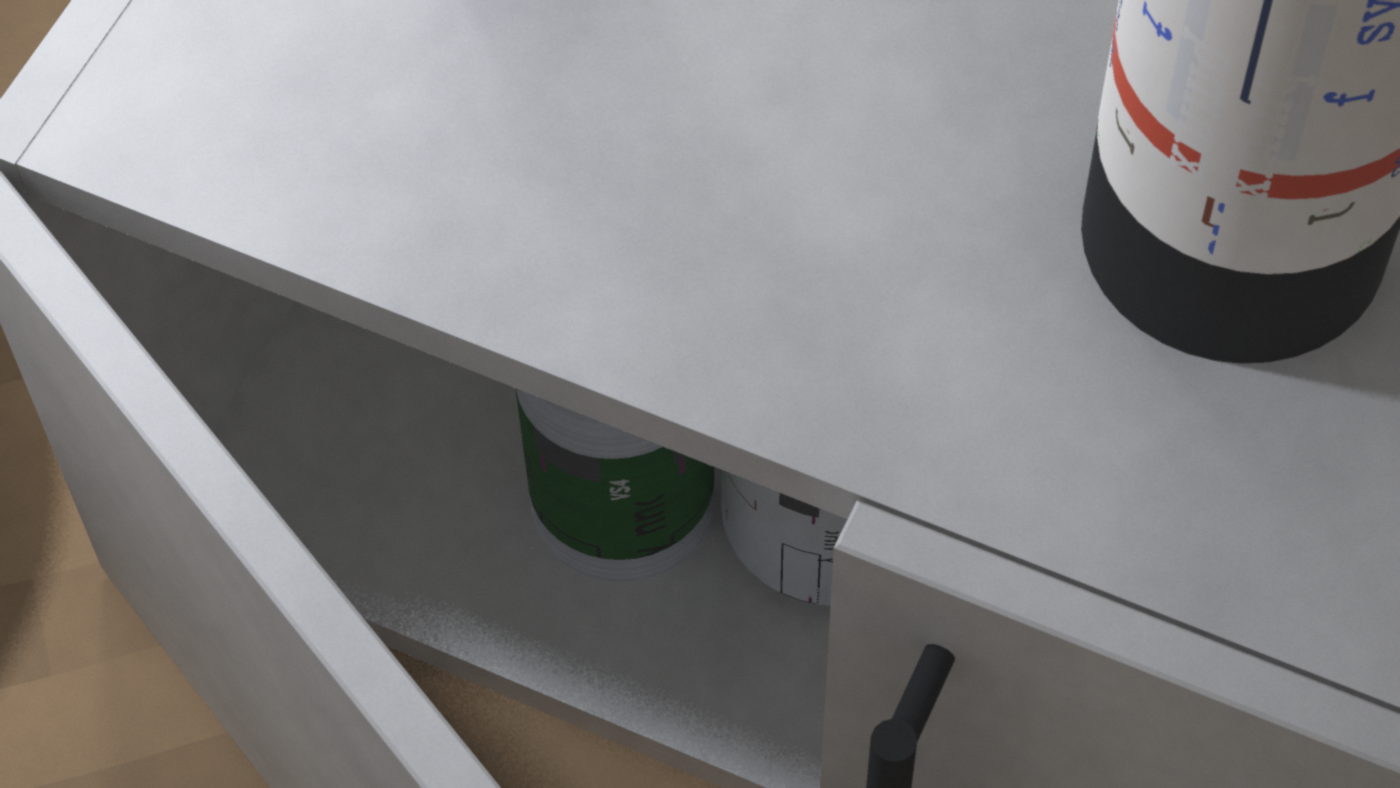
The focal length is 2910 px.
Judging by depth only, is the point at (x=1198, y=197) nearer to the viewer than the point at (x=610, y=621)? Answer in JSON.
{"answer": true}
What's nearer the camera in this picture, the point at (x=812, y=631) or the point at (x=1304, y=7)? Answer in JSON.
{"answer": "point at (x=1304, y=7)"}
Find the depth of the point at (x=158, y=285). Use mm. Answer in JSON.
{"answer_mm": 850}
If you measured straight from the point at (x=424, y=541) to the point at (x=1304, y=7) with a ruler, what would you get (mm)? Answer in JSON.
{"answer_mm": 401}
